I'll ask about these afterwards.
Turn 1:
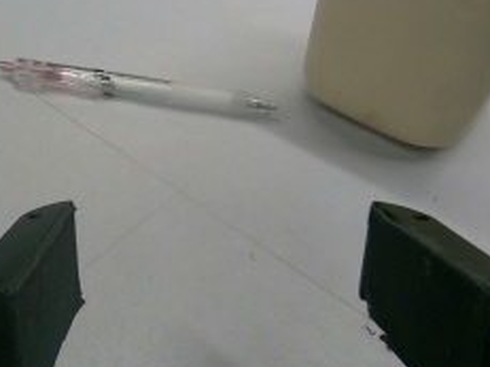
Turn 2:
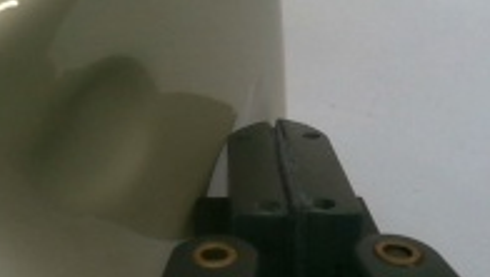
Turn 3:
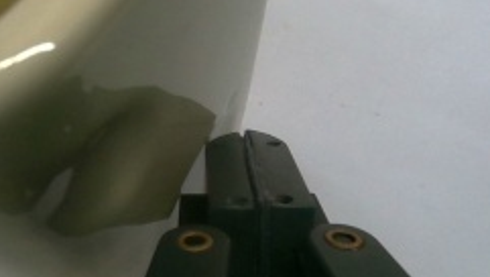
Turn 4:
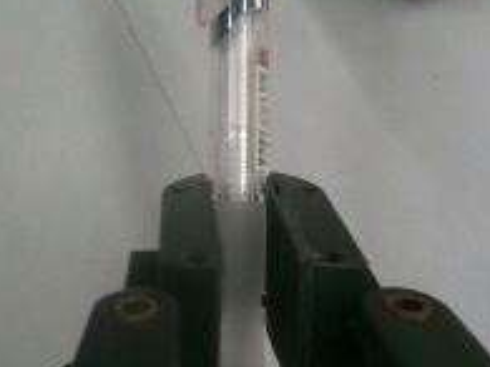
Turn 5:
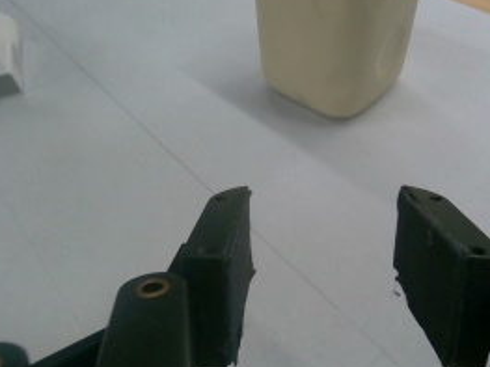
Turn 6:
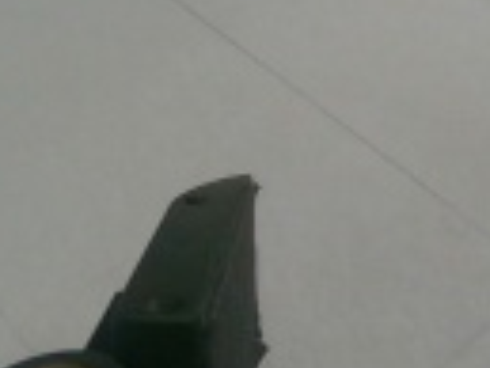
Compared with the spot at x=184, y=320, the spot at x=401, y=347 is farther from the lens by 96 mm.
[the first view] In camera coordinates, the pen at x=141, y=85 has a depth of 231 mm.
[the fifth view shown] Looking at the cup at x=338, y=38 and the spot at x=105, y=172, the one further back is the spot at x=105, y=172.
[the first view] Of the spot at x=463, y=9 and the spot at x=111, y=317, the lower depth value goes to the spot at x=111, y=317.
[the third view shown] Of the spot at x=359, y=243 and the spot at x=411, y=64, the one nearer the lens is the spot at x=359, y=243.
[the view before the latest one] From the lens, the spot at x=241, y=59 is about 328 mm away.
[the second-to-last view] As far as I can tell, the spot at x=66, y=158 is 270 mm from the camera.
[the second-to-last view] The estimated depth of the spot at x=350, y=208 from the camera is 219 mm.
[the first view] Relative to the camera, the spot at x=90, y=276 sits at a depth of 159 mm.
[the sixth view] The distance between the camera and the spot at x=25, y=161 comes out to 219 mm.
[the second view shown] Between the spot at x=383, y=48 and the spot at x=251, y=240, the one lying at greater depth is the spot at x=383, y=48.
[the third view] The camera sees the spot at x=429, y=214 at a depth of 148 mm.
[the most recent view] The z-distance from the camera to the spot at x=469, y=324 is 172 mm.
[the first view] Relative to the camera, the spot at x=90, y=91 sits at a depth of 235 mm.
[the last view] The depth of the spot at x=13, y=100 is 235 mm.
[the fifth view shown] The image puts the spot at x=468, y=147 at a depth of 238 mm.
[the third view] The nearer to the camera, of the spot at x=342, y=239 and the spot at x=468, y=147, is the spot at x=342, y=239.
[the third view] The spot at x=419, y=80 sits 174 mm from the camera.
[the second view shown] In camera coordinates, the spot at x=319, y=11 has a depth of 203 mm.
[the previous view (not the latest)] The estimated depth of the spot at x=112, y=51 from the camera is 352 mm.
